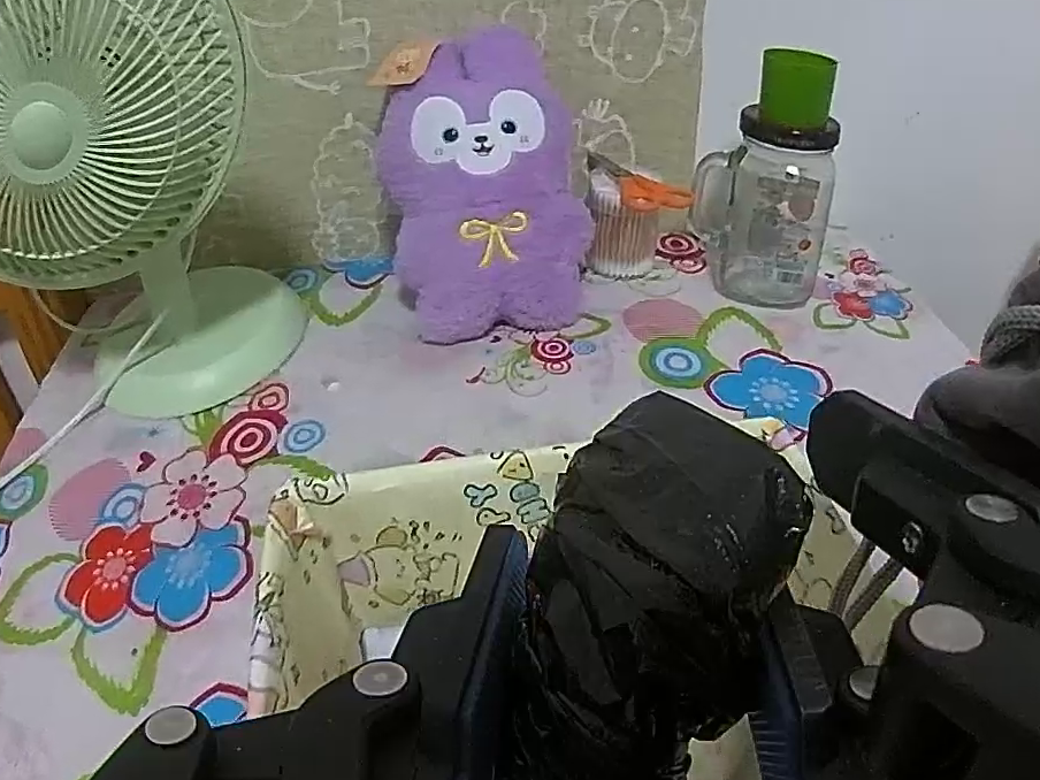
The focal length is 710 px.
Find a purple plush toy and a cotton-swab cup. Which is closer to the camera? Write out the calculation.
Purple plush toy: pixel (486, 193), depth: about 44.3 cm
Cotton-swab cup: pixel (624, 228), depth: about 52.8 cm
Comparison: 44.3 < 52.8
Answer: purple plush toy
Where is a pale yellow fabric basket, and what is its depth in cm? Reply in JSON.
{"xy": [382, 538], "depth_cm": 24.8}
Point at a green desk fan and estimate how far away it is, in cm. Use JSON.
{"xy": [60, 113], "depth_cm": 23.9}
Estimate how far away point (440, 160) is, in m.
0.44
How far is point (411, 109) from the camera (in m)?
0.44
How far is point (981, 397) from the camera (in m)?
0.10
